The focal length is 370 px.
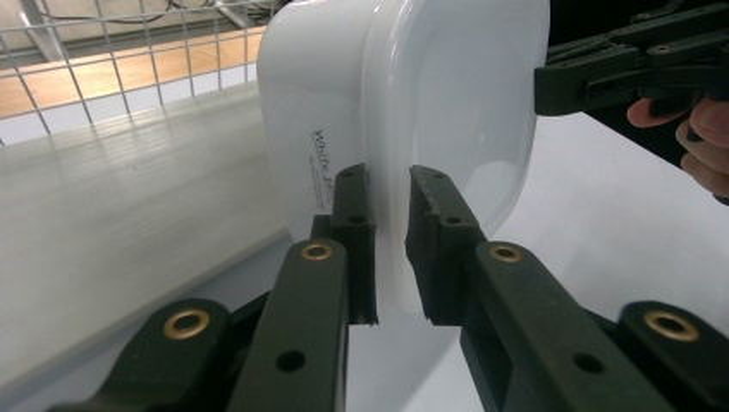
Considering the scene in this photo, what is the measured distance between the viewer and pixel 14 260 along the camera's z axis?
0.632 feet

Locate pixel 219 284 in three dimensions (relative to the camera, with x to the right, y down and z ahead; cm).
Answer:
(-8.8, 4.7, 22.6)

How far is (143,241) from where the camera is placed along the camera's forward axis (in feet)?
0.709

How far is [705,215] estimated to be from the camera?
0.398 m

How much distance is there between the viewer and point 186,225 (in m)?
0.229

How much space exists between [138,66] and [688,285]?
536 mm

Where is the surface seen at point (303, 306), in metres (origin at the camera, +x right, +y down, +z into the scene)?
(-0.010, 0.016, 0.061)

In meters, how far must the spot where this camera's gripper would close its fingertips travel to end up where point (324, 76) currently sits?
0.055

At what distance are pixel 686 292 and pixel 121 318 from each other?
0.416 metres

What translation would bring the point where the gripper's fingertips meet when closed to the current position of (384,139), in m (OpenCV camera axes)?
(-0.004, -0.022, 0.000)

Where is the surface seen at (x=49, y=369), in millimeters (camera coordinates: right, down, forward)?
(-145, 75, 170)

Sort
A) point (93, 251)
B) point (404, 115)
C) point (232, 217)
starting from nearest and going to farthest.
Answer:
point (404, 115)
point (93, 251)
point (232, 217)

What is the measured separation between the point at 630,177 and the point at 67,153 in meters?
0.523

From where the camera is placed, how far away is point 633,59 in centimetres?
16.4

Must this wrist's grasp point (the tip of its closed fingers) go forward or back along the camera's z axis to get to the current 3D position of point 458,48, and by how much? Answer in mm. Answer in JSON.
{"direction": "forward", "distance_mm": 22}

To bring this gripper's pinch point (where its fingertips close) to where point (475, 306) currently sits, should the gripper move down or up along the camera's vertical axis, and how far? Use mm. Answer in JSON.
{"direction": "down", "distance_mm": 19}

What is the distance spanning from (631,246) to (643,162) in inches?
6.61

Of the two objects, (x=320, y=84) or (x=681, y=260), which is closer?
(x=320, y=84)

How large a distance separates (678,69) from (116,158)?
0.315 metres

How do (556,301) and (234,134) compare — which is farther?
(234,134)

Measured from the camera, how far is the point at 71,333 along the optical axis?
0.177 m

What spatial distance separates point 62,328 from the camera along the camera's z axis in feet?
0.581

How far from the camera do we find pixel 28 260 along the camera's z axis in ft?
0.637

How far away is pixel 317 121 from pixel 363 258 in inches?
2.89

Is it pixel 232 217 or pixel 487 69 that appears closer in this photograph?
pixel 487 69

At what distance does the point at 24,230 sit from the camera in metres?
0.204

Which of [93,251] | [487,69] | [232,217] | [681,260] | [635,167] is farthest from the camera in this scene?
[635,167]
